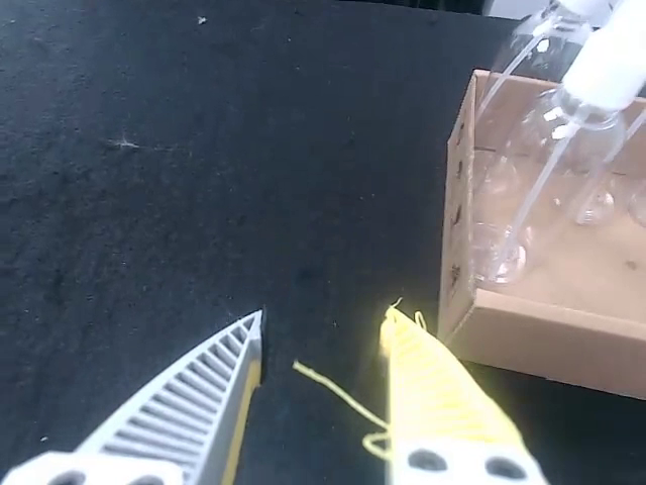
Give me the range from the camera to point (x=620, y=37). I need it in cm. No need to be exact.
About 14 cm from the camera.
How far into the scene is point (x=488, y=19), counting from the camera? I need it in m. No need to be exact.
About 0.38 m from the camera.
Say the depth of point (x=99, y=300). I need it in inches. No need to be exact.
9 in, roughly.
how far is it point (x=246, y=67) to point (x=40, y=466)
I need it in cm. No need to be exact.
Just about 30 cm.
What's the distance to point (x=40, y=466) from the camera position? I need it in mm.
Close to 69 mm.
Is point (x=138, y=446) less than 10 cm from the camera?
Yes.
